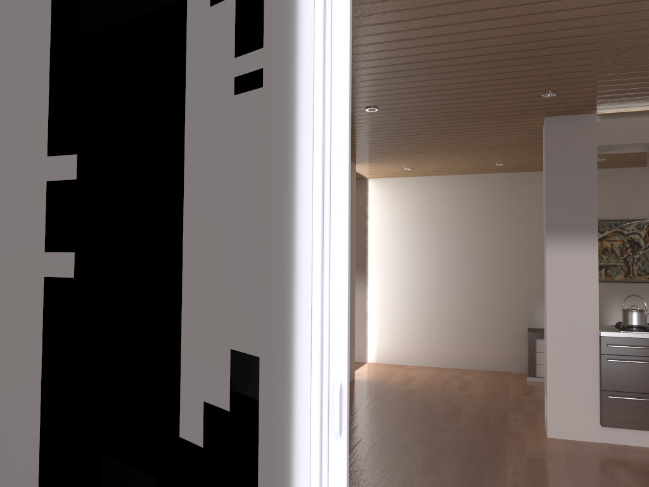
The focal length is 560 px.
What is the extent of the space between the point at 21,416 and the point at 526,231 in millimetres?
6750

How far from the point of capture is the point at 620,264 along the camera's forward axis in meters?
7.19

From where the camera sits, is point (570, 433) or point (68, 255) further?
point (570, 433)

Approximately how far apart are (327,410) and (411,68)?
2572 mm

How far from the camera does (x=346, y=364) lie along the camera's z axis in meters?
1.73

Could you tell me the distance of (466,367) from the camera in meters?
7.76

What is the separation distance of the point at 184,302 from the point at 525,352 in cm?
658

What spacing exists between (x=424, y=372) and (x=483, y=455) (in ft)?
10.7

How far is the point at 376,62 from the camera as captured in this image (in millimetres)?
3536

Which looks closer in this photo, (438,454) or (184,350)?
(184,350)

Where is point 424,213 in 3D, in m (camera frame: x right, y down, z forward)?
(1.43, -0.43, 8.03)

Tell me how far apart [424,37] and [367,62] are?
49 centimetres

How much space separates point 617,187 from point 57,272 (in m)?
7.07

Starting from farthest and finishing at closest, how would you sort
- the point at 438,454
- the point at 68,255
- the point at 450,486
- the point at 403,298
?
the point at 403,298 > the point at 438,454 > the point at 450,486 > the point at 68,255

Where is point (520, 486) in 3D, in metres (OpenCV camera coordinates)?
(1.28, 1.58, 3.66)

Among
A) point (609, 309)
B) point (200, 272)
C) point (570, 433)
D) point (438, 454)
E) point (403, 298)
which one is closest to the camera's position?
point (200, 272)

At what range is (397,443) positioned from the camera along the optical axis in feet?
14.8

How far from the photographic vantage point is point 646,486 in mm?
3658

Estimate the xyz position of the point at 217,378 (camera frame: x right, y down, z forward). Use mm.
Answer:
(-352, 442, 1843)

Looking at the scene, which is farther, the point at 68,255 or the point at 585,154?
the point at 585,154

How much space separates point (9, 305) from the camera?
2.14 metres

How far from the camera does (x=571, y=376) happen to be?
4.65m

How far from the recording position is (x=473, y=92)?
4.14m
